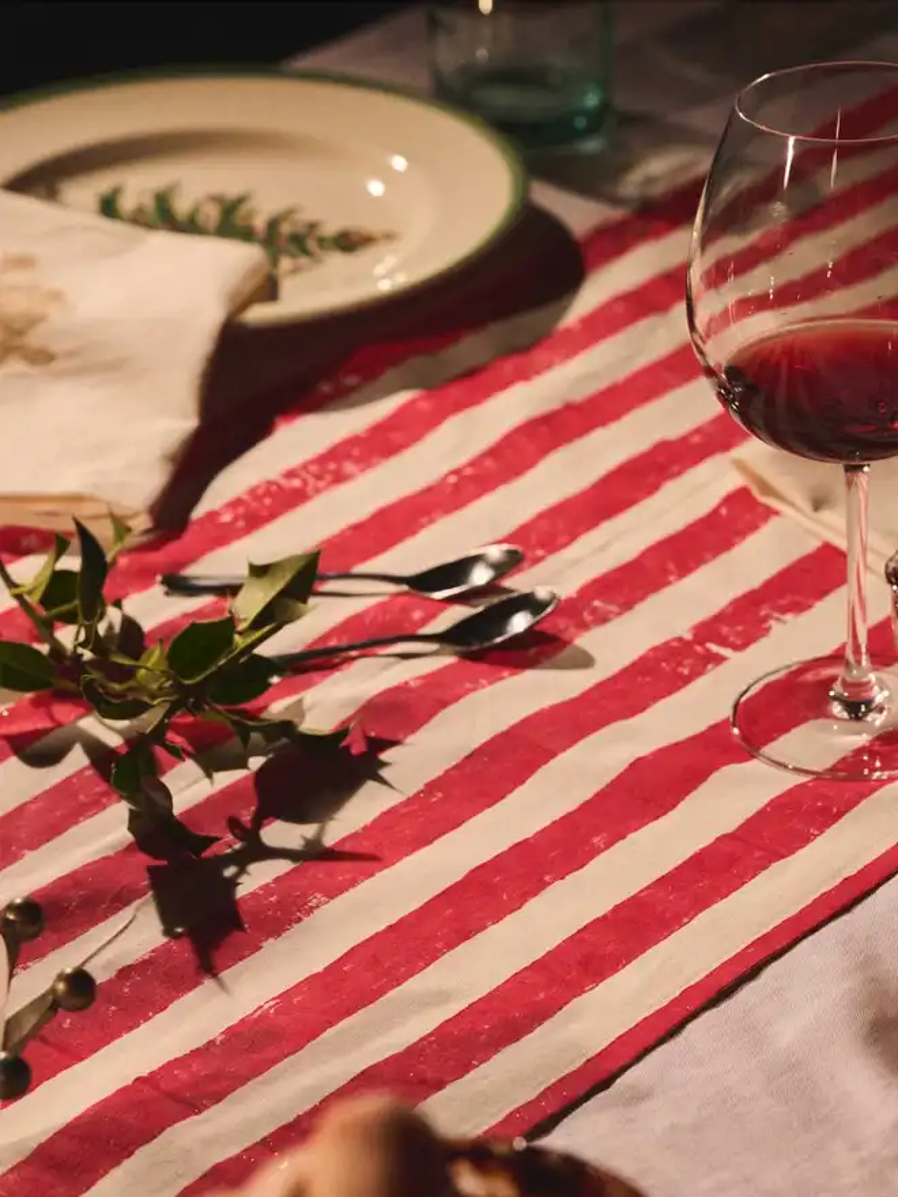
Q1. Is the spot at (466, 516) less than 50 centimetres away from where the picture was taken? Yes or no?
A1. No.

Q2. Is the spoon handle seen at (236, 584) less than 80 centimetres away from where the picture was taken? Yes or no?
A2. No.

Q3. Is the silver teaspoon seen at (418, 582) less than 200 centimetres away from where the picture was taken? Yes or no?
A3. Yes.

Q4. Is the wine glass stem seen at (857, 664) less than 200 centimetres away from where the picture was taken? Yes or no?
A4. Yes.

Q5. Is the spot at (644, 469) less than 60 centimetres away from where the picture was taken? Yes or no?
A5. No.

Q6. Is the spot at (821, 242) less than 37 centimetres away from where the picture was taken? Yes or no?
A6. No.

